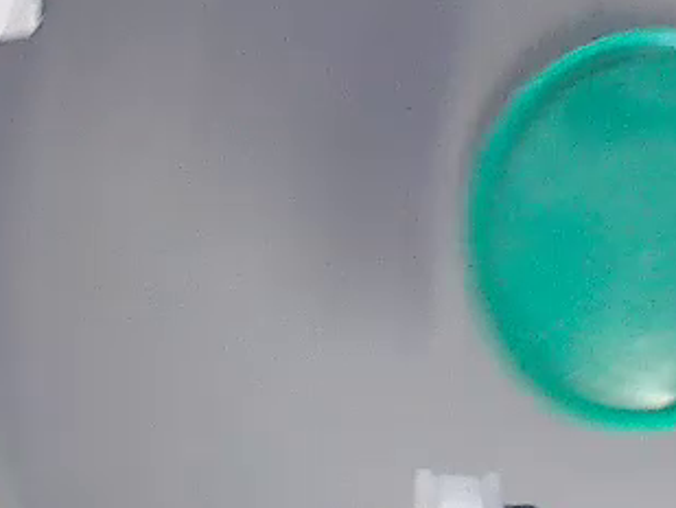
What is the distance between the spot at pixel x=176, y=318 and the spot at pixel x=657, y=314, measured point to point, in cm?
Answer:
11.5 cm or so.
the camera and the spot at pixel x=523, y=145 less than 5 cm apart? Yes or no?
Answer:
No
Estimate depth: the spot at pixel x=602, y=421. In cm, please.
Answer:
The camera is 12.0 cm from the spot at pixel x=602, y=421.
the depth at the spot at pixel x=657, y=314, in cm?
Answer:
I'd estimate 11.9 cm.
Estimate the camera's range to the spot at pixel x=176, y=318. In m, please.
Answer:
Depth: 0.151 m.
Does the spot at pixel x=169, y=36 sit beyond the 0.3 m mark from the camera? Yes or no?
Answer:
No
